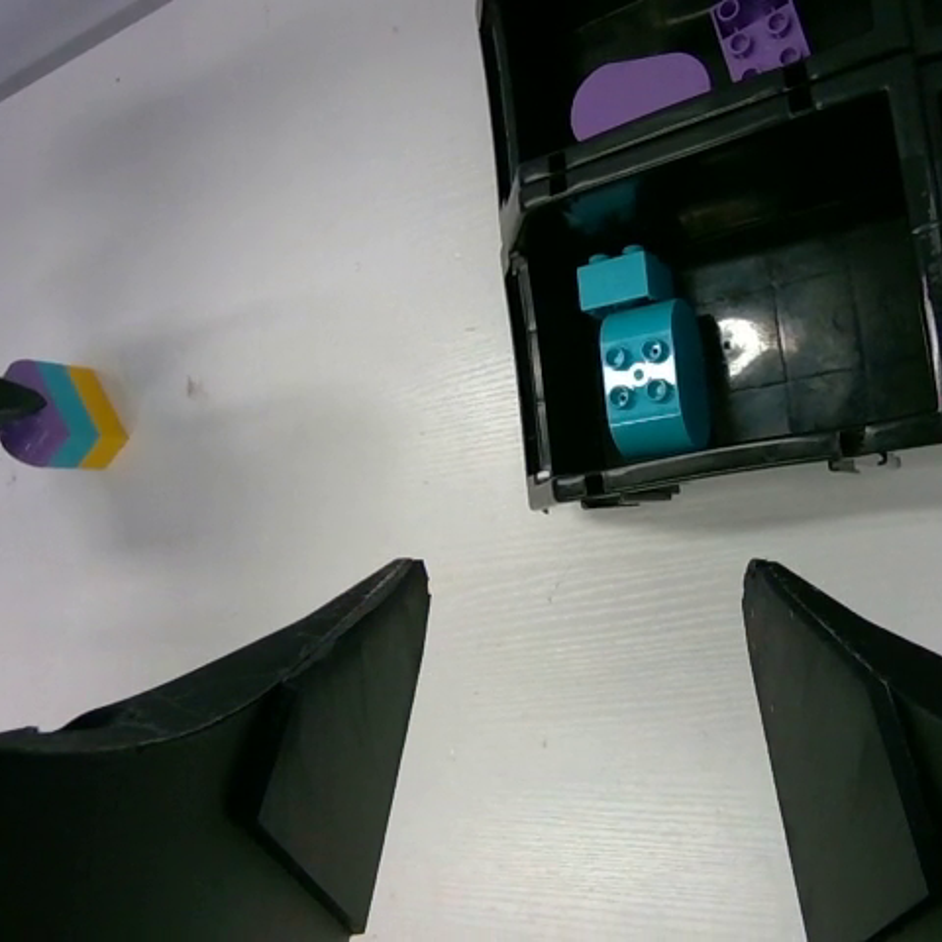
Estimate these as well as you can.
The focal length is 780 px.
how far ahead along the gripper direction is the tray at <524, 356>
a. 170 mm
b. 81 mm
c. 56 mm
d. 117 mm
a.
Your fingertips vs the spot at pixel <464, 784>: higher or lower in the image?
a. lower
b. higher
b.
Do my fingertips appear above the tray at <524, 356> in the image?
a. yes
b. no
b.
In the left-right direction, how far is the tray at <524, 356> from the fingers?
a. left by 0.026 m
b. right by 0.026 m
a.
